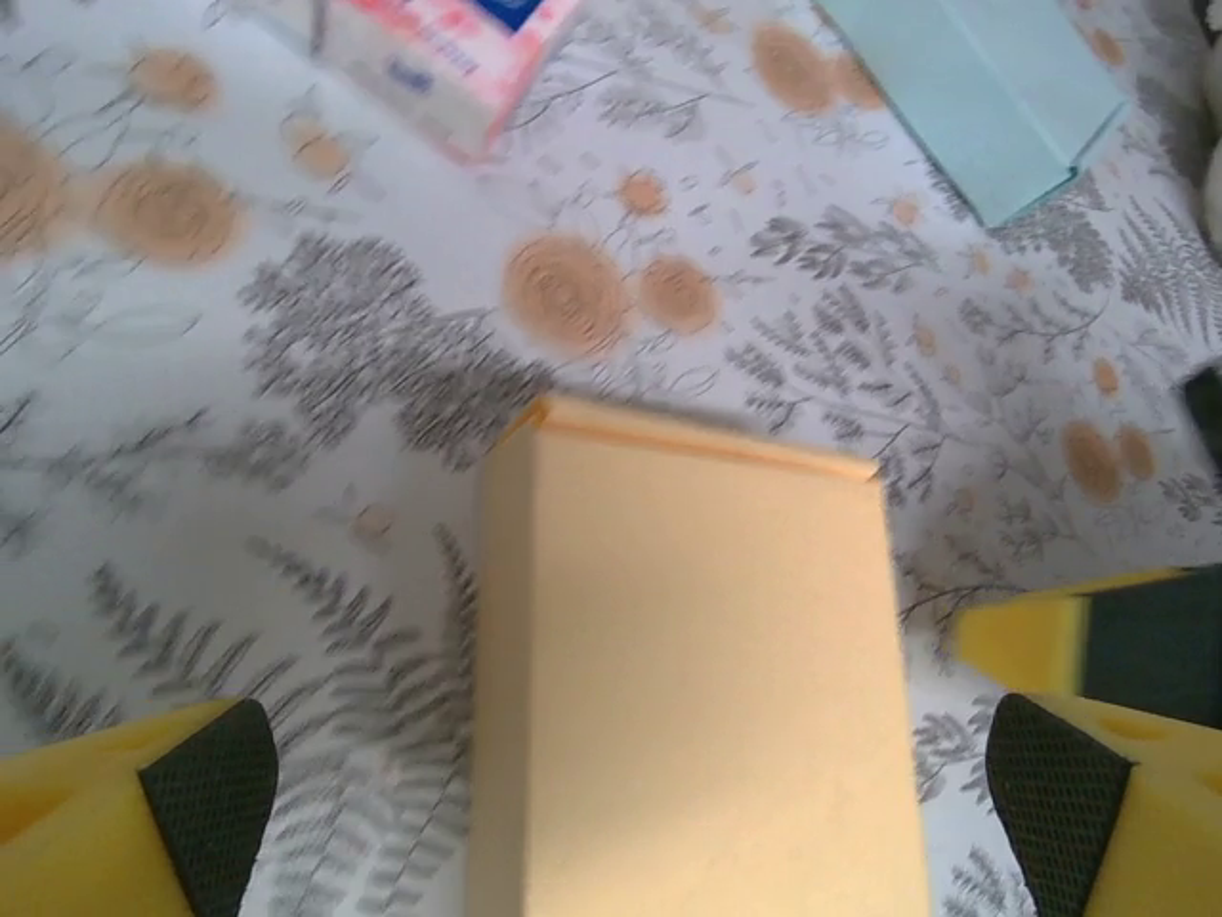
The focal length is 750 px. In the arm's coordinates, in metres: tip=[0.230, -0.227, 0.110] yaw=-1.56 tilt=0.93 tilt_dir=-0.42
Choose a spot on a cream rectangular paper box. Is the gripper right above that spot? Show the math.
Cream rectangular paper box: pixel (694, 711)
Spot straight below the gripper: (430, 737)
Gap right in the picture ≈ 0.045 m
Gap up in the picture ≈ 0.005 m
Picture right, in the arm's axes = (cos(yaw), sin(yaw)) = (cos(-1.56), sin(-1.56)) = (0.011, -1.000)
Picture up, in the arm's axes = (-sin(yaw), cos(yaw)) = (1.000, 0.011)
Move = gap right * picture right + gap up * picture up = 0.045 * (0.011, -1.000) + 0.005 * (1.000, 0.011) = (0.005, -0.045) m
Target = tip + move = (0.230, -0.227) + (0.005, -0.045) = (0.235, -0.272) m
Length of the move = sqrt(0.005^2 + (-0.045)^2) = 0.045 m
Lined up (within 0.02 m)? 0.045 >= 0.02, so no
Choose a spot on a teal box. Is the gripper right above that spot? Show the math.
Teal box: pixel (995, 85)
Spot straight below the gripper: (430, 737)
Gap right in the picture ≈ 0.209 m
Gap up in the picture ≈ 0.258 m
Picture right, in the arm's axes = (cos(yaw), sin(yaw)) = (cos(-1.56), sin(-1.56)) = (0.011, -1.000)
Picture up, in the arm's axes = (-sin(yaw), cos(yaw)) = (1.000, 0.011)
Move = gap right * picture right + gap up * picture up = 0.209 * (0.011, -1.000) + 0.258 * (1.000, 0.011) = (0.260, -0.206) m
Target = tip + move = (0.230, -0.227) + (0.260, -0.206) = (0.490, -0.433) m
Length of the move = sqrt(0.260^2 + (-0.206)^2) = 0.332 m
Lined up (within 0.02 m)? 0.332 >= 0.02, so no
